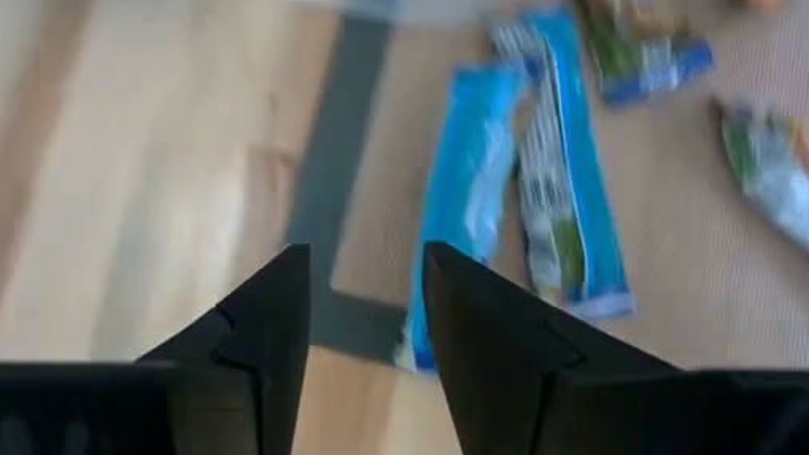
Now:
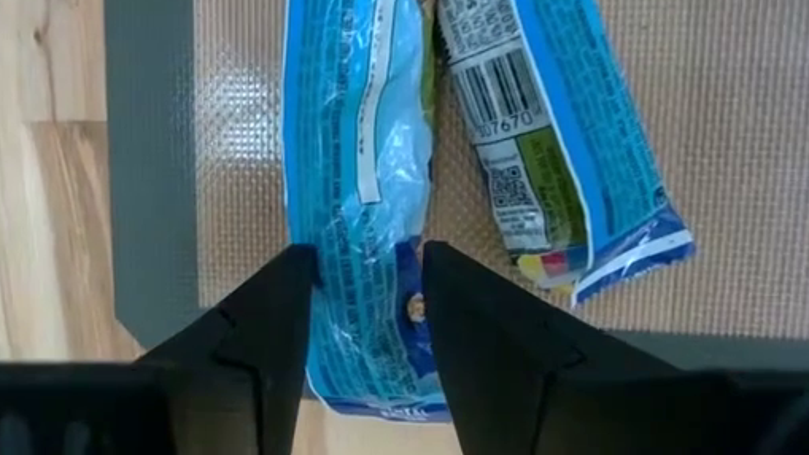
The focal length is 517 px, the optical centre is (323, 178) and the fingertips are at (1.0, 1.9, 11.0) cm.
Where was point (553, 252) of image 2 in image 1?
[562, 290]
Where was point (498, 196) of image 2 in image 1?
[535, 252]
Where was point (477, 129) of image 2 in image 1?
[529, 213]
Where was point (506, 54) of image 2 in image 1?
[555, 175]
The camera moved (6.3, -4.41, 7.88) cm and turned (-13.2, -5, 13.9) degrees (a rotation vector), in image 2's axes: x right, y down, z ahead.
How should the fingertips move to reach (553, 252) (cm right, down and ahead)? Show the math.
In image 1: (562, 290)
Lens distortion: small
With the camera's turn undone = (562, 290) rotated by (13.2, 5, -13.9) degrees = (623, 105)
Shift in y = 105 − 252 = -147 px
Pixels from centre = 105 − 178 = -73 px
Depth = (focal length × move down − pixels from centre × move ahead) ÷ shift = (517 × (-4.41) − (-73) × 7.88) ÷ (-147) = (-2279.97 − (-575.24)) ÷ (-147) = -1704.73 ÷ (-147) = 11.6 cm
Right of the camera = (x − centre x) × depth ÷ focal length = (553 − 323) × 11.6 ÷ 517 = 5.2 cm
Down from the camera = (y − centre y) × depth ÷ focal length = (252 − 178) × 11.6 ÷ 517 = 1.7 cm
Offset = (right, down, depth) − fingertips = (5.2, 1.7, 11.6) − (1.0, 1.9, 11.0) = (4.2, -0.2, 0.6) cm
If I closed now, would that point be between the fingertips? maybe
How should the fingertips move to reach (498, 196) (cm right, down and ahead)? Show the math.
In image 1: (535, 252)
Lens distortion: small
With the camera's turn undone = (535, 252) rotated by (13.2, 5, -13.9) degrees = (588, 73)
Shift in y = 73 − 196 = -123 px
Pixels from centre = 73 − 178 = -105 px
Depth = (focal length × move down − pixels from centre × move ahead) ÷ shift = (517 × (-4.41) − (-105) × 7.88) ÷ (-123) = (-2279.97 − (-827.4)) ÷ (-123) = -1452.57 ÷ (-123) = 11.8 cm
Right of the camera = (x − centre x) × depth ÷ focal length = (498 − 323) × 11.8 ÷ 517 = 4.0 cm
Down from the camera = (y − centre y) × depth ÷ focal length = (196 − 178) × 11.8 ÷ 517 = 0.4 cm
Offset = (right, down, depth) − fingertips = (4.0, 0.4, 11.8) − (1.0, 1.9, 11.0) = (3.0, -1.5, 0.8) cm
If I closed now, would that point be between the fingertips? maybe
